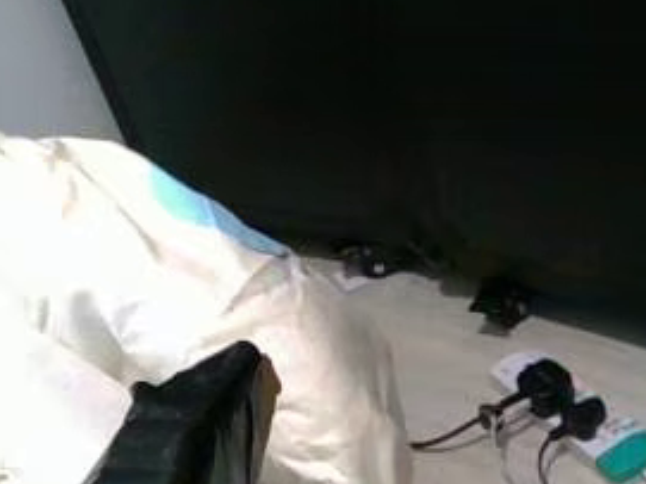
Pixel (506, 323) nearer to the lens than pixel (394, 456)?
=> no
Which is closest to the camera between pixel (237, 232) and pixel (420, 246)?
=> pixel (237, 232)
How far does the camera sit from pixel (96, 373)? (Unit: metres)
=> roughly 0.353 metres
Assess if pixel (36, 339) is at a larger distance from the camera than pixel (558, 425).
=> no
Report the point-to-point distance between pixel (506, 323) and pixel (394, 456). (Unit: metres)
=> roughly 0.692 metres
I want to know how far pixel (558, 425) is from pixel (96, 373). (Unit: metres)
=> roughly 0.645 metres
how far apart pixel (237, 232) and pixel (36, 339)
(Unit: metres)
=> roughly 0.093 metres
